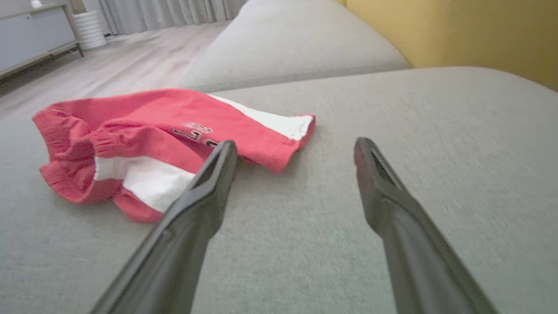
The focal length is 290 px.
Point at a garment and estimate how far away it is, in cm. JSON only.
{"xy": [148, 137], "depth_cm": 24.2}
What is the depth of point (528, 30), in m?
0.55
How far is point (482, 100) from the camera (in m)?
0.35
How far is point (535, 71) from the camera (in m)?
0.58
